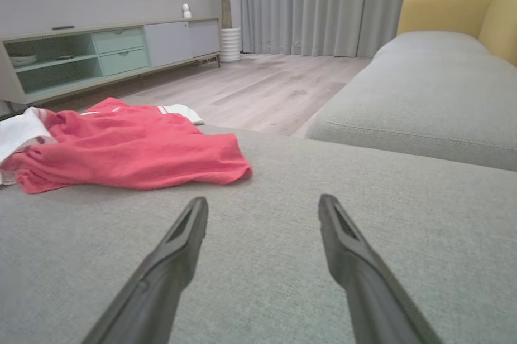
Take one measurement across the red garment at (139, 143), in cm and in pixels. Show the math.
Real span ≈ 25.9 cm
Endpoints: (28, 147), (236, 140)
Span in pixels = √((236 - 28)² + (147 - 140)²) = 208 px
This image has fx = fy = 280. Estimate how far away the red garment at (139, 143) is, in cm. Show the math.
Distance from the camera = focal length · real span / span in pixels = 280 · 25.9 / 208 = 34.9 cm
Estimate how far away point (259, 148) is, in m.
0.390
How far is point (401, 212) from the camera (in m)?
0.247
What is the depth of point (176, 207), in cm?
27.4
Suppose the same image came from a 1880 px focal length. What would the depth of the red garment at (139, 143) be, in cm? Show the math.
Distance from the camera = focal length · real span / span in pixels = 1880 · 25.9 / 208 = 234.1 cm
